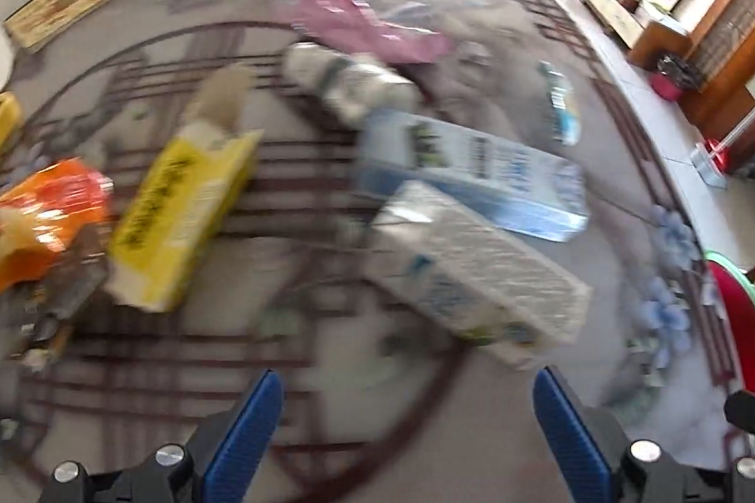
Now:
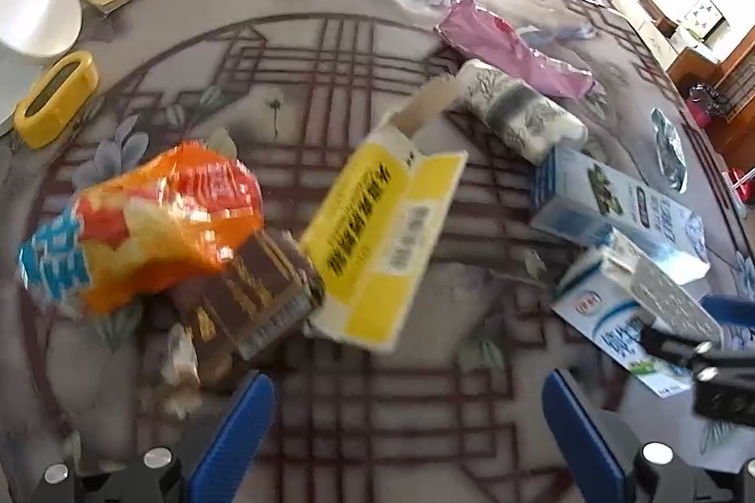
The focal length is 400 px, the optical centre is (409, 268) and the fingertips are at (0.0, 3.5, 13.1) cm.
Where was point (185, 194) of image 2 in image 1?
[43, 200]
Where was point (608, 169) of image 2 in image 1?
[443, 125]
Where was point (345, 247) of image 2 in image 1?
[145, 228]
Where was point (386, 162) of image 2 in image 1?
[189, 152]
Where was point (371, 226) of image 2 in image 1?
[173, 208]
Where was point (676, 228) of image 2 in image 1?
[536, 178]
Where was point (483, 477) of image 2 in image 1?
[278, 444]
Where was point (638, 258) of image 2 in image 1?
[439, 209]
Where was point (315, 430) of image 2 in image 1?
[135, 388]
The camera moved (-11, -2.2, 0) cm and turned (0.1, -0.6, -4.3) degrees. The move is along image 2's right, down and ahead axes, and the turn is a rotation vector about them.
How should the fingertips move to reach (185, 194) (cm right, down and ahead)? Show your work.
Match in image 1: (43, 200)
Lens distortion: too large to triangulate
Estimated depth ~ 16.7 cm
Right of the camera ~ -10.7 cm
Down from the camera ~ -3.5 cm
From the fingertips = (right, down, depth) - fingertips = (-10.7, -3.5, 16.7) - (0.0, 3.5, 13.1) = (-10.7, -7.0, 3.6) cm
Is that point where the fingertips would close? no
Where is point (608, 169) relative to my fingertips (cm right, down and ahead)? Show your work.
Match in image 1: (443, 125)
Lens distortion: too large to triangulate
Estimated depth ~ 24.6 cm
Right of the camera ~ 13.7 cm
Down from the camera ~ -6.8 cm
From the fingertips = (right, down, depth) - fingertips = (13.7, -6.8, 24.6) - (0.0, 3.5, 13.1) = (13.7, -10.3, 11.5) cm
Is that point where the fingertips would close? no
